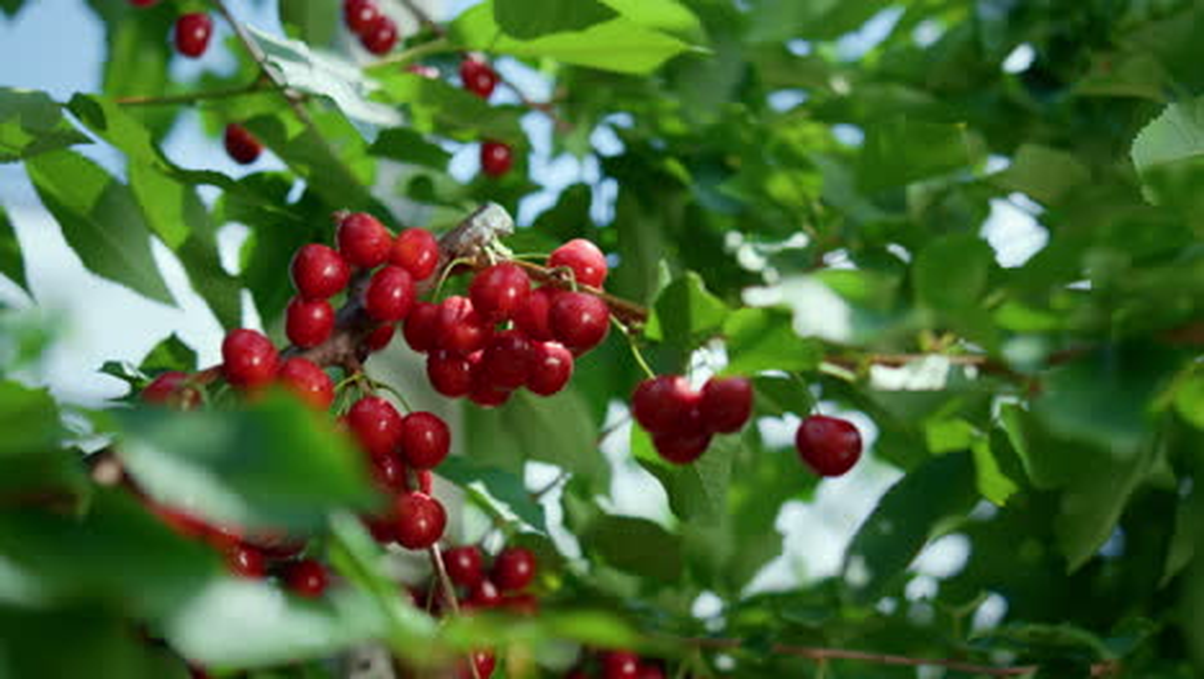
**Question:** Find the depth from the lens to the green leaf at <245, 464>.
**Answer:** 34.5 centimetres

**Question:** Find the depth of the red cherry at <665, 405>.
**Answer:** 55.2 centimetres

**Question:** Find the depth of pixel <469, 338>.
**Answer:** 57.8 centimetres

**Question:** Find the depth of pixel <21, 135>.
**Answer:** 67.5 centimetres

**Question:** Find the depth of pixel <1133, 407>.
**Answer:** 39.6 centimetres

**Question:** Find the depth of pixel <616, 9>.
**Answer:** 67.2 centimetres

